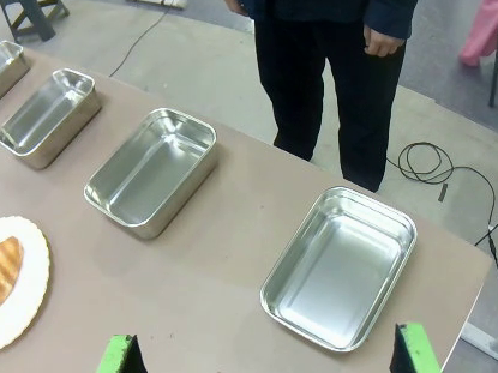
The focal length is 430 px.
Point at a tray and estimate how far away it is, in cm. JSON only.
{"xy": [330, 283], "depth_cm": 52.5}
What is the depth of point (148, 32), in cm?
224.8
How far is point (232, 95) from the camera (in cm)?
192.5
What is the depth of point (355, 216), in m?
0.539
